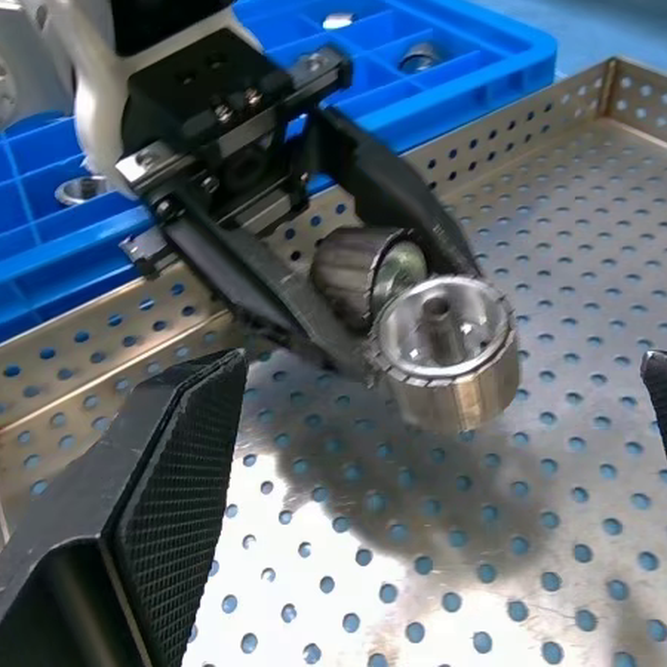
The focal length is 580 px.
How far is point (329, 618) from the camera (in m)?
0.18
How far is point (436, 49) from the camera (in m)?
0.39
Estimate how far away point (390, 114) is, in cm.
28.5
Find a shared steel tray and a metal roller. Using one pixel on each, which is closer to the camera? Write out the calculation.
Shared steel tray: pixel (644, 214), depth ~ 31.0 cm
Metal roller: pixel (446, 334), depth ~ 14.4 cm
Depths: 14.4 < 31.0
Closer to the camera: metal roller
